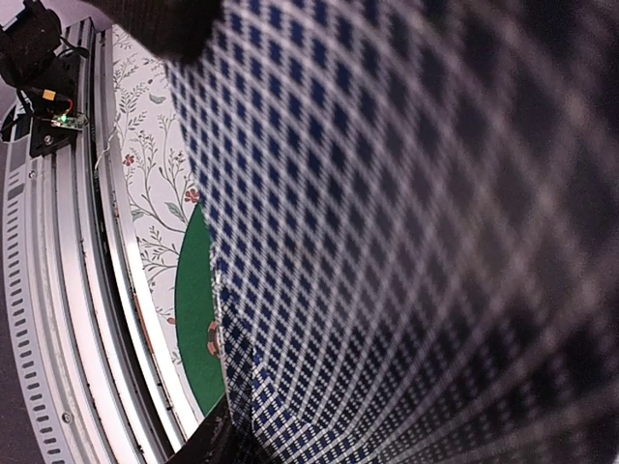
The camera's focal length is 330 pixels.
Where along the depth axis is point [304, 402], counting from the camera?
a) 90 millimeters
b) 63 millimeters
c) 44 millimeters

b

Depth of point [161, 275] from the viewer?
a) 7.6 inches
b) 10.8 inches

b

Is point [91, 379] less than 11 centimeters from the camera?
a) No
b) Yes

a

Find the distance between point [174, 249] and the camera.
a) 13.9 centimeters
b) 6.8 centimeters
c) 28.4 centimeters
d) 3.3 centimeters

c

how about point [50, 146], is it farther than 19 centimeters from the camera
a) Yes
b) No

a

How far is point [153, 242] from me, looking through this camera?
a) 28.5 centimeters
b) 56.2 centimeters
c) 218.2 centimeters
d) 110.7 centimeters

a

